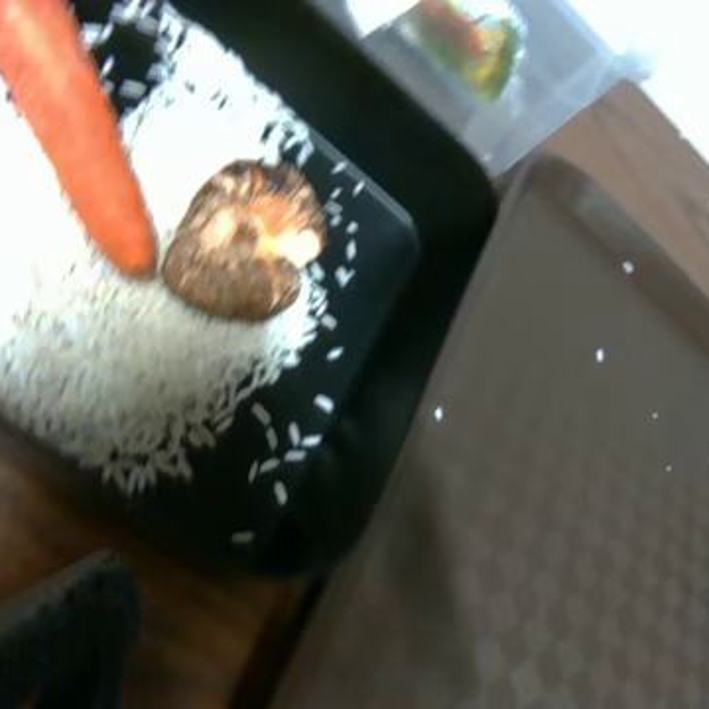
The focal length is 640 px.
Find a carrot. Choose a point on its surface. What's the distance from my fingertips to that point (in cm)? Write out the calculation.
Where the fingertips would meet: at (436, 583), depth ≈ 9.5 cm
Carrot: at (46, 95), depth ≈ 17.6 cm
Forward = object depth - fingertip depth = 17.6 - 9.5 = 8.1 cm
Right of the fingertips ≈ -10.9 cm
Down from the fingertips ≈ -10.6 cm
Total distance = sqrt(forward^2 + right^2 + down^2) = sqrt(8.1^2 + (-10.9)^2 + (-10.6)^2) = 17.2 cm
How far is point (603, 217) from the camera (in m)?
0.387
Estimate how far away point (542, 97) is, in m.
0.290
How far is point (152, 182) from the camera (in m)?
0.204
